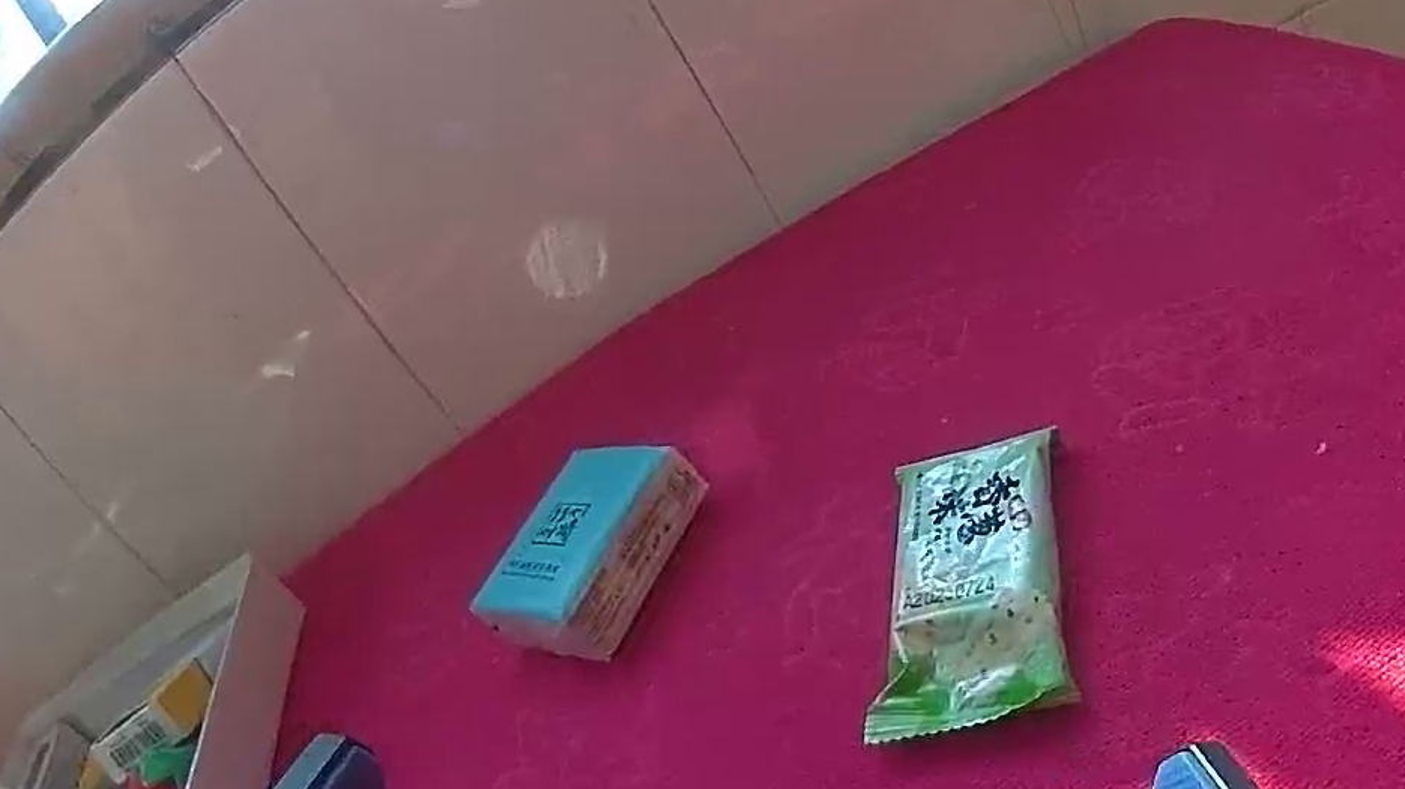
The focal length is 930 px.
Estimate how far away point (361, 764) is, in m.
0.098
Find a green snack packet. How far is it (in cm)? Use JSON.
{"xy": [971, 580], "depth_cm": 22.5}
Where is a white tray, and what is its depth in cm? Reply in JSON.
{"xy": [247, 705], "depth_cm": 34.1}
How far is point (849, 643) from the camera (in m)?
0.245
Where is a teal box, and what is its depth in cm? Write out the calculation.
Position in the image: (588, 547)
Opposite edges: (532, 648), (648, 444)
Size in the image = √((648 - 532)² + (648 - 444)²) = 235 px
Physical size ≈ 7.7 cm
Depth = focal length · physical size / size in the image = 930 · 7.7 / 235 = 30.5 cm
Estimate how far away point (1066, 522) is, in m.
0.237
